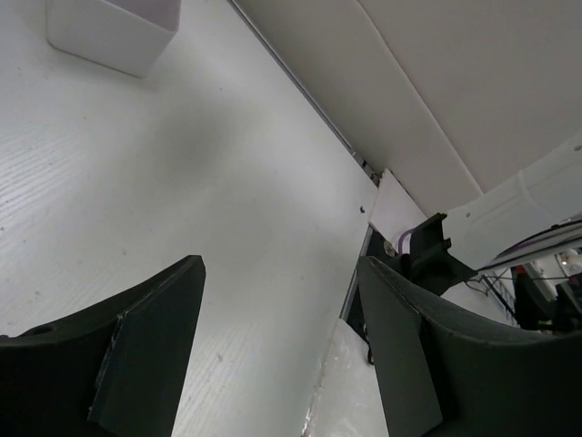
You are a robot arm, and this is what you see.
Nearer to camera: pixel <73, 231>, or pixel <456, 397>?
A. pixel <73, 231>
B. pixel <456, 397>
B
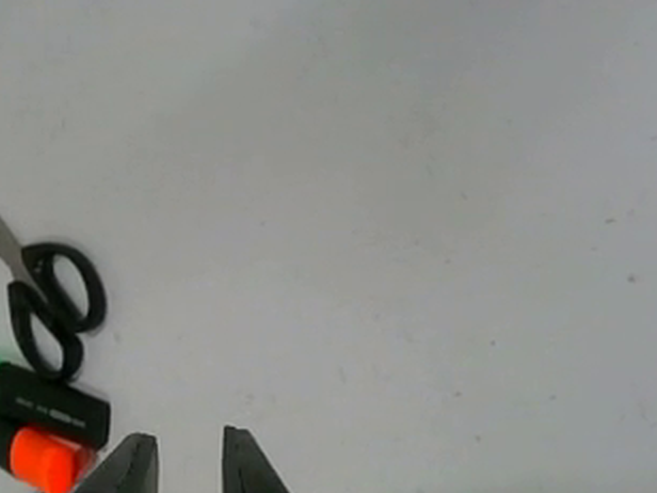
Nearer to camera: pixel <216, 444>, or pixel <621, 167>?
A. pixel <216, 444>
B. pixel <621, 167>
B
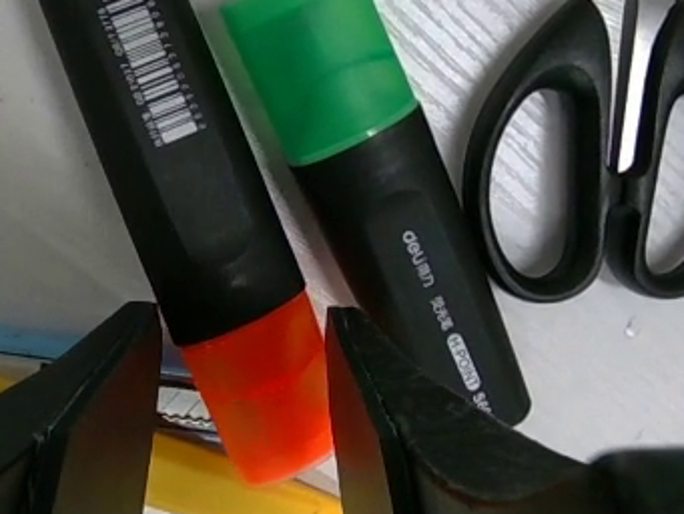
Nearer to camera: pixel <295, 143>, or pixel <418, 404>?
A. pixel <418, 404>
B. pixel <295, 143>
A
